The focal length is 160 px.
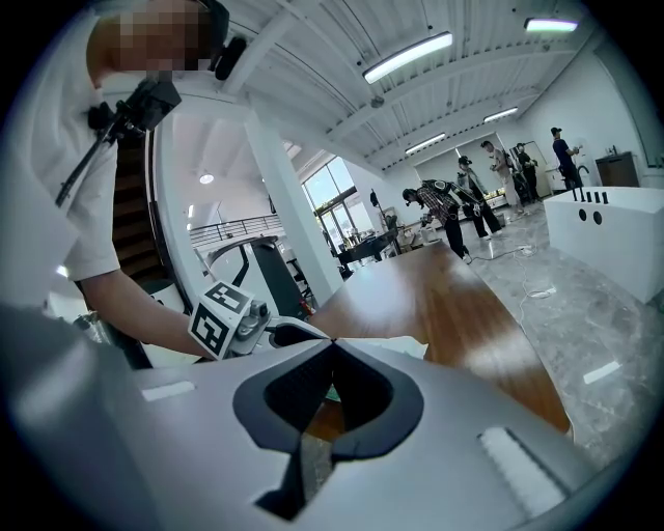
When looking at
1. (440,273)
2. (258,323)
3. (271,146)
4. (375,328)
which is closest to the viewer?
(258,323)

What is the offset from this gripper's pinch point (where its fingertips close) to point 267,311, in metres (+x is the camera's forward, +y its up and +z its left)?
(0.121, -0.021, 0.097)

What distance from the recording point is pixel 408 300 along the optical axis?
1.391ft

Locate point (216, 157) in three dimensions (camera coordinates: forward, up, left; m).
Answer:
(3.528, 3.233, 3.547)

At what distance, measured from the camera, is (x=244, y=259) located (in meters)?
1.263

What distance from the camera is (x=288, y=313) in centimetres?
140.1

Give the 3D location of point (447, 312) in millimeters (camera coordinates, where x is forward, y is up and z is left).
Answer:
(290, -106, -248)

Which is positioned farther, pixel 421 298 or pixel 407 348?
pixel 421 298

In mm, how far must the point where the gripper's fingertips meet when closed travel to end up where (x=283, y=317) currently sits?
172

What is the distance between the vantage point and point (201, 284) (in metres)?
0.774

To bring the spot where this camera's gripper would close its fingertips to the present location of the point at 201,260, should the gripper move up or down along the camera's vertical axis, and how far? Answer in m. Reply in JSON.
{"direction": "up", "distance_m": 0.072}

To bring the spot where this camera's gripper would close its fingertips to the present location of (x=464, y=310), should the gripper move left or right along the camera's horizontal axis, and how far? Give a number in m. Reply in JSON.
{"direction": "right", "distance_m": 0.281}

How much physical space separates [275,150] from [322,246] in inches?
39.52

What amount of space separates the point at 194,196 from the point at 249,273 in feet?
20.239

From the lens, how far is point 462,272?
0.408 m

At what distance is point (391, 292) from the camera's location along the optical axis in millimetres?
523

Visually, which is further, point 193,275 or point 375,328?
point 193,275

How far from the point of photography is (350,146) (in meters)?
3.160

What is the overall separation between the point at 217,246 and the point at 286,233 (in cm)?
574.3

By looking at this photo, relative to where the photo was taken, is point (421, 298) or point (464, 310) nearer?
point (464, 310)

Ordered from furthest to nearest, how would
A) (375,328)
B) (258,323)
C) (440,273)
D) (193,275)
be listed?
(193,275)
(440,273)
(375,328)
(258,323)

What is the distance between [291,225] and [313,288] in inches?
23.69

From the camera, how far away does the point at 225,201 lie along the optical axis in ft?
18.050

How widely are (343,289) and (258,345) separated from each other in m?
0.638

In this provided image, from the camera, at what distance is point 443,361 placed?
0.194 m

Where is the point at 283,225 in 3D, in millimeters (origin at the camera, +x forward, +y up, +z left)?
(1360, 348, 452)

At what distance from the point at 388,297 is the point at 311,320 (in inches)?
11.86
